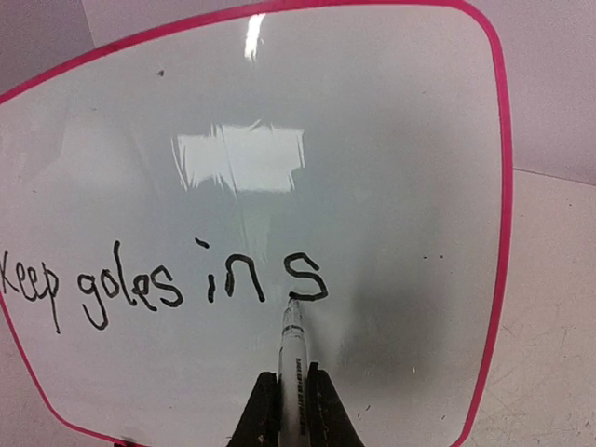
Could you tell me how far apart point (382,215) and point (323,93) really are?
5.9 cm

How much is the distance from point (476,232) to point (184,386)?
18.7 cm

nearer the camera? point (111,428) or point (476,232)
point (476,232)

